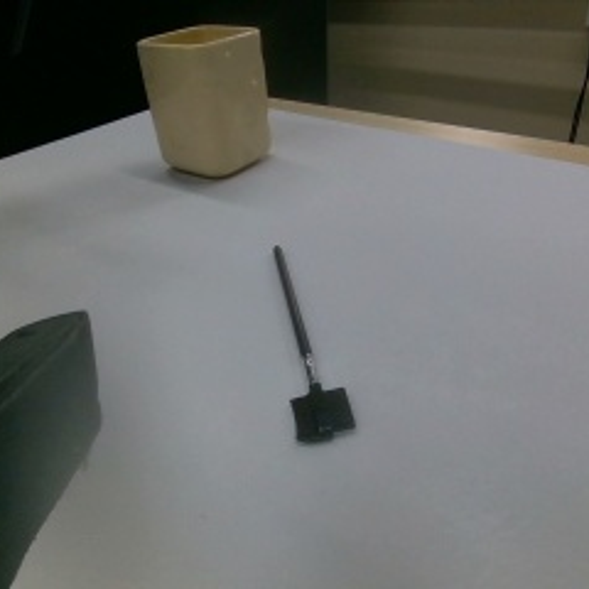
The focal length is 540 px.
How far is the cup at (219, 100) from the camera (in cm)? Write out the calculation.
Physical size ≈ 10.0 cm
Edge pixels: (149, 109), (266, 95)
Size in the image = sqrt((266 - 149)^2 + (109 - 95)^2) = 118 px
Depth = focal length * physical size / size in the image = 540 * 10.0 / 118 = 45.8 cm
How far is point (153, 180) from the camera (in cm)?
47.8
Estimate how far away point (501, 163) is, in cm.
44.2
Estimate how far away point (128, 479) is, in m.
0.21
